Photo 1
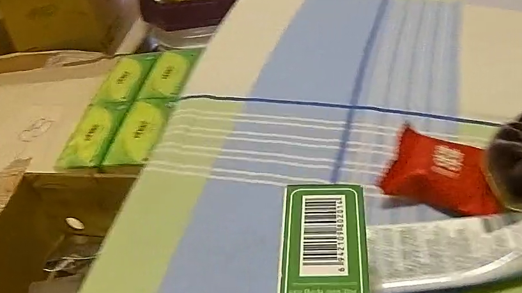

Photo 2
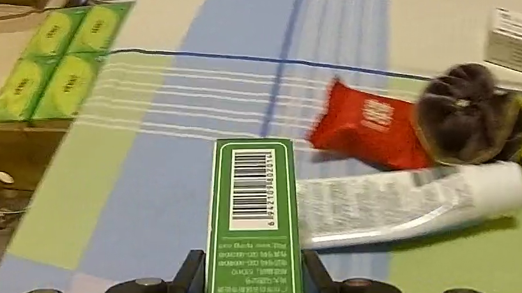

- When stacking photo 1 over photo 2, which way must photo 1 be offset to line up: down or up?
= up
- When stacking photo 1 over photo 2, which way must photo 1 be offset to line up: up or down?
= up
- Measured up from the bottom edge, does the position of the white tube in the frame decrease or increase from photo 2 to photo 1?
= decrease
